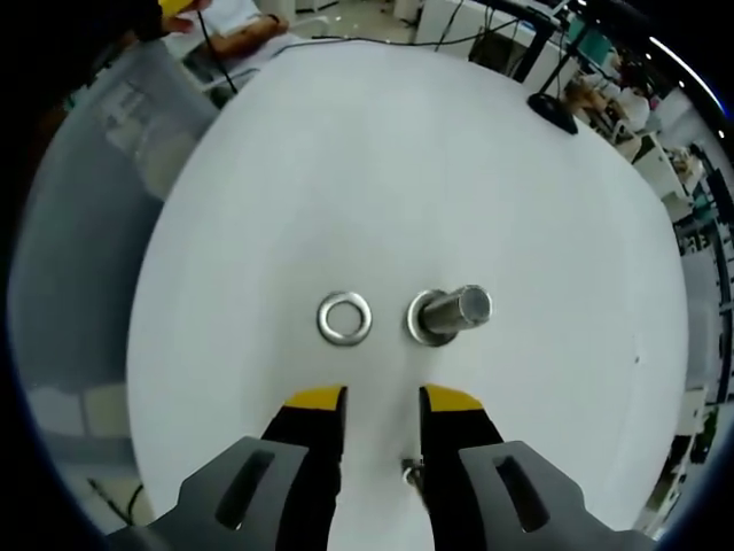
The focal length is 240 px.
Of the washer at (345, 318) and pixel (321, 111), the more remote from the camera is pixel (321, 111).
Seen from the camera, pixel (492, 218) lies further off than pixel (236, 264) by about 0.027 m.
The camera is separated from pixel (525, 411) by 0.147 m.
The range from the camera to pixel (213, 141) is 0.186 m.
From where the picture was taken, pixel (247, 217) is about 0.166 m away.
